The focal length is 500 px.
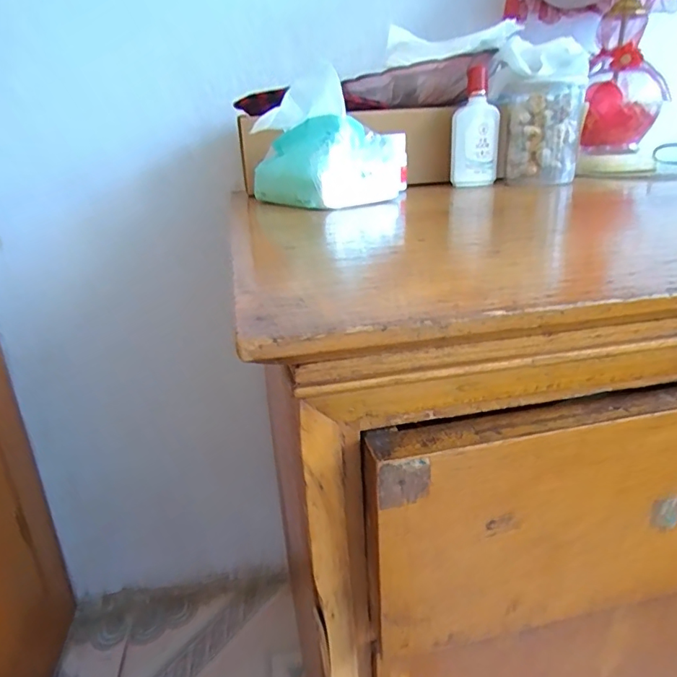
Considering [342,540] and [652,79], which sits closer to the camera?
[342,540]

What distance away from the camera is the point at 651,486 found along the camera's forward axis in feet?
0.816

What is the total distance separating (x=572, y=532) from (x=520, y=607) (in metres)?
0.050

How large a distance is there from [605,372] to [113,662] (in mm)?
1032

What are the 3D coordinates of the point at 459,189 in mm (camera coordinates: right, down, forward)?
(150, -185, 624)

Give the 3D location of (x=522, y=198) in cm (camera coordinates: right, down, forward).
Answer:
(22.7, -17.2, 61.8)

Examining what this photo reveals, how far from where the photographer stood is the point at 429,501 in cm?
22.4

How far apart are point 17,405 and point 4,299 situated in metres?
0.206

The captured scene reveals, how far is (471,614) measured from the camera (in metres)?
0.254

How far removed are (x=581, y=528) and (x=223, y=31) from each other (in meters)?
0.745

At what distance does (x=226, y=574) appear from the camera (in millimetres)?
1050

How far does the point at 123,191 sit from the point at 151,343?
288mm

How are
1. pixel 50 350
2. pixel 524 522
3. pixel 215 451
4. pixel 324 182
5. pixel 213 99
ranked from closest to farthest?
pixel 524 522
pixel 324 182
pixel 213 99
pixel 50 350
pixel 215 451

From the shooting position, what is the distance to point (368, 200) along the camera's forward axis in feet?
1.633

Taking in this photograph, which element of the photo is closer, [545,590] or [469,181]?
[545,590]

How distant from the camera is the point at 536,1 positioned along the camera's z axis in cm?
76.3

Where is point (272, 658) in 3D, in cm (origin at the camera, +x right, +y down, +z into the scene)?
(-11.7, 56.7, 88.8)

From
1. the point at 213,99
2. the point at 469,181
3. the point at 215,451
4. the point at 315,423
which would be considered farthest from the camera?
the point at 215,451

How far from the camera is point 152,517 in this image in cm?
105.0

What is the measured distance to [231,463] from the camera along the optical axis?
109.8 cm

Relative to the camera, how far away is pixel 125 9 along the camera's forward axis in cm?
62.2

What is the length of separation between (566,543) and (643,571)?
60mm
